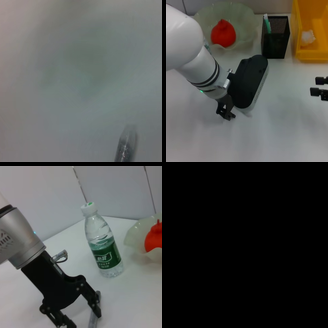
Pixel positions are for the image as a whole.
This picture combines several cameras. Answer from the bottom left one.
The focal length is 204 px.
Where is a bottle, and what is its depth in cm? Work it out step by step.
Position in the image: (102, 242)
Edge pixels: (87, 203), (113, 276)
Apparent span = sqrt((113 - 87)**2 + (276 - 203)**2) = 77 px
True span ~ 17.9 cm
Distance = focal length * true span / apparent span = 204 * 17.9 / 77 = 47.4 cm
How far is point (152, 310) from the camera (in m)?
0.36
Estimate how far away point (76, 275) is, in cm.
54.7
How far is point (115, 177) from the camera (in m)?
0.72
